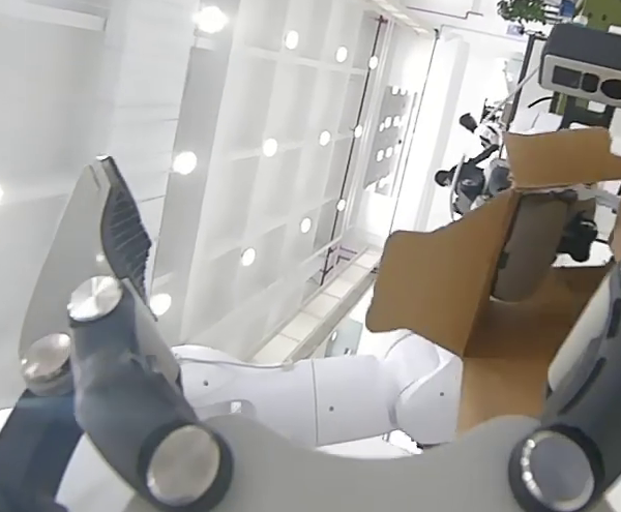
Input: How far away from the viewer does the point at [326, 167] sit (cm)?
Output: 701.0 centimeters.
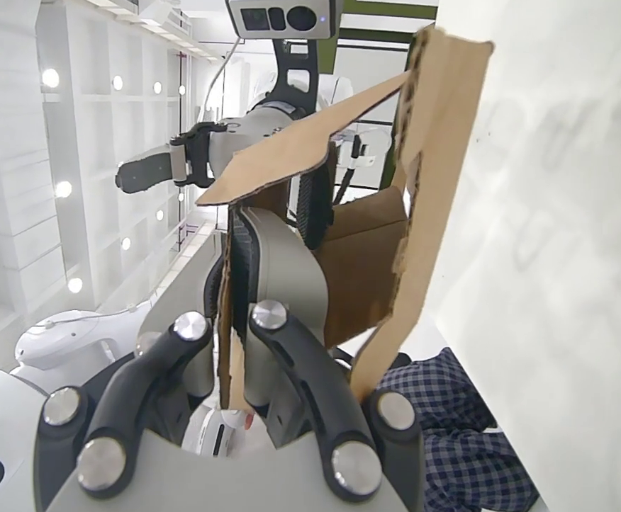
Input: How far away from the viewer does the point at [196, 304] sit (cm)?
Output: 9.1 centimeters.
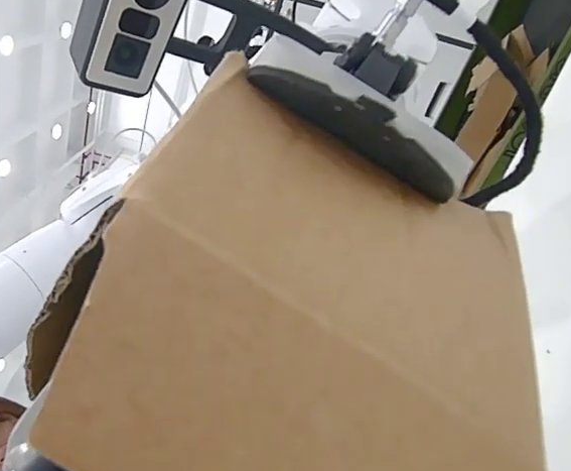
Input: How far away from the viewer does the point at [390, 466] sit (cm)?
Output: 7.1 centimeters.
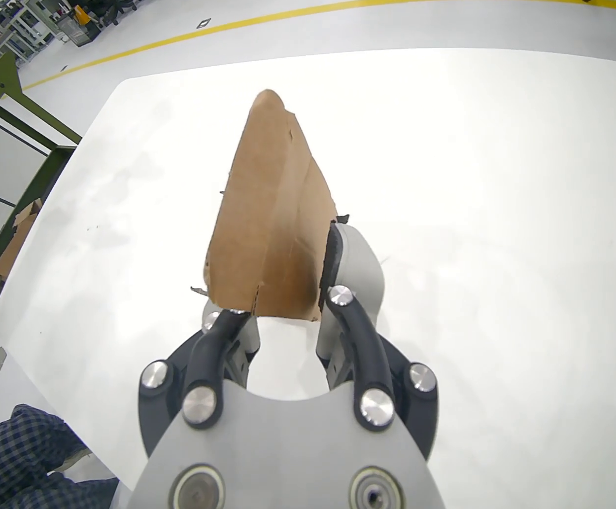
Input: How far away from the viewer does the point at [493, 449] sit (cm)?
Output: 16.7 centimeters.
